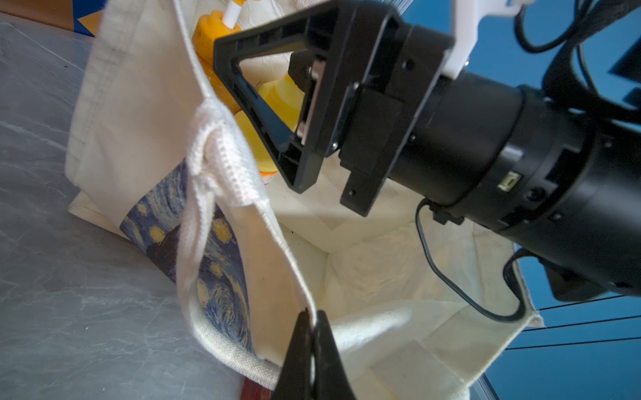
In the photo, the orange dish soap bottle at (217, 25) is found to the left of the gripper.
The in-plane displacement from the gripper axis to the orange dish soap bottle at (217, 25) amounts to 7 cm to the left and 12 cm up.
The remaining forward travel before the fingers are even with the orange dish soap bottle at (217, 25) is 12 cm.
